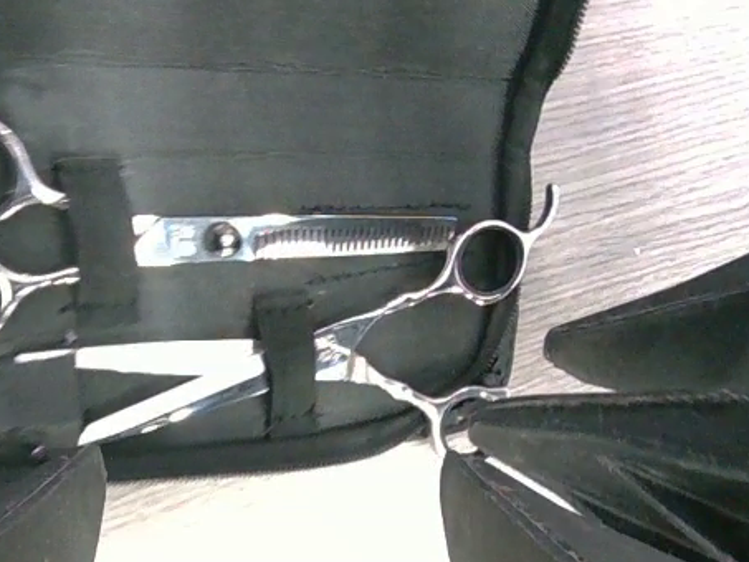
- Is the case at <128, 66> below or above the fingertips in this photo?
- In the photo, the case at <128, 66> is above the fingertips.
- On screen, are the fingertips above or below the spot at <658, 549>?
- In the camera image, the fingertips are above the spot at <658, 549>.
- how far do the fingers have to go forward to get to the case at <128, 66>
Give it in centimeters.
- Roughly 9.3 centimeters.
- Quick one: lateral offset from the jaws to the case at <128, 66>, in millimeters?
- Should be 35 millimeters left.
